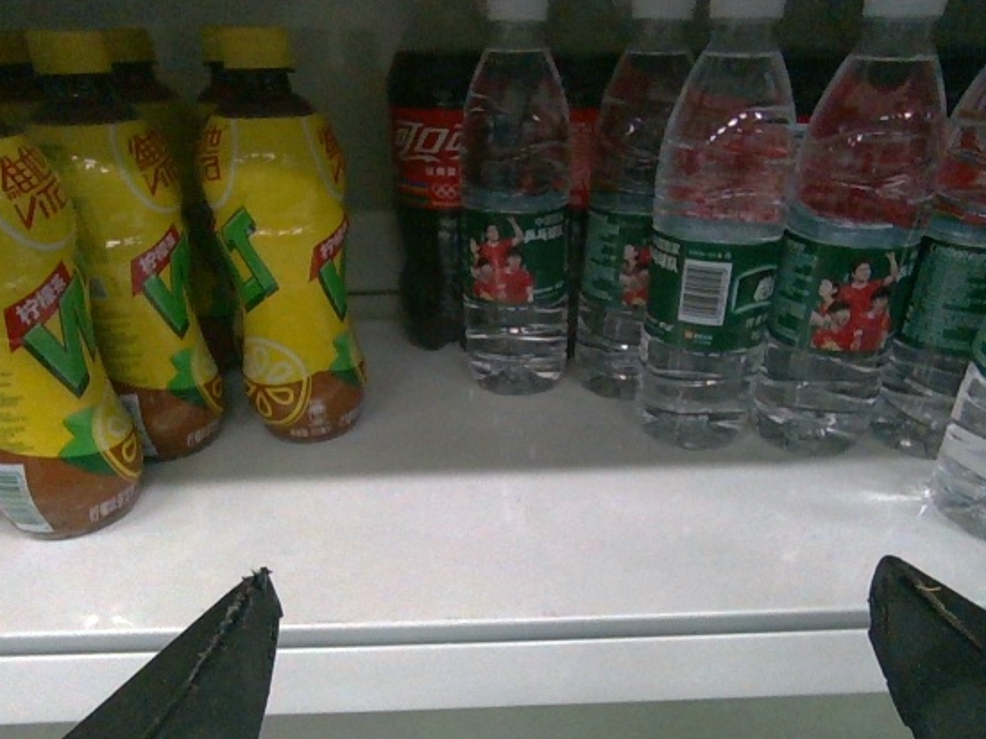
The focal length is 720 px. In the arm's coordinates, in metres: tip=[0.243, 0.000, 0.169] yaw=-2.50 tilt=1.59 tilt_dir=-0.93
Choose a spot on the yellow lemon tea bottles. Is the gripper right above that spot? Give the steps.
Yellow lemon tea bottles: pixel (129, 267)
Going straight down, the gripper lands: below the image
Error right in the image ≈ -0.179 m
Error up in the image ≈ 0.247 m
Image right, in the arm's axes = (cos(yaw), sin(yaw)) = (cos(-2.50), sin(-2.50)) = (-0.801, -0.598)
Image up, in the arm's axes = (-sin(yaw), cos(yaw)) = (0.598, -0.801)
Move = error right × image right + error up × image up = -0.179 × (-0.801, -0.598) + 0.247 × (0.598, -0.801) = (0.291, -0.091) m
New position = tip + move = (0.243, 0.000) + (0.291, -0.091) = (0.534, -0.091) m
Distance to move = √(0.291² + (-0.091)²) = 0.305 m
Lined up (within 0.02 m)? 0.305 ≥ 0.02, so no
